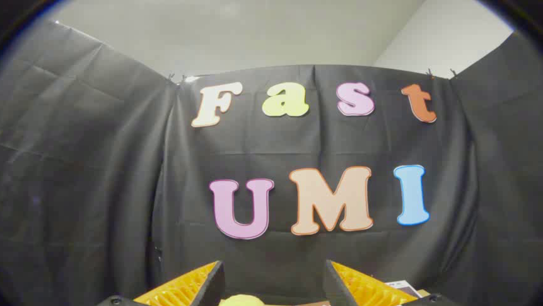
> Depth of the spot at (441,118) from the viewer (centimeters)? No need to be exact. Tell me briefly.
Looks like 82 centimetres.
> For the spot at (146,274) and the spot at (233,57), whose distance to the camera is larger? Answer in a sentence.
That's the spot at (233,57).
> What's the range from the camera to the spot at (148,301) (centimeters)? No need to be exact. Answer in a sentence.
It's 6 centimetres away.
> How far is the spot at (345,208) from me, looking through this camera (centimeters)? No need to be exact. Answer in a sentence.
I'd say 79 centimetres.
> Are the camera and the spot at (127,258) more than 30 centimetres apart? Write 1 for yes and 0 for no.
1
> Measure the straight-line distance from the spot at (233,57) to the spot at (327,198). Report lengths in centimeters. No need to be exact. Tell me briefly.
Roughly 205 centimetres.
> Distance of the spot at (327,198) from the lens (centimeters)? No need to be exact. Tell me briefly.
Roughly 83 centimetres.
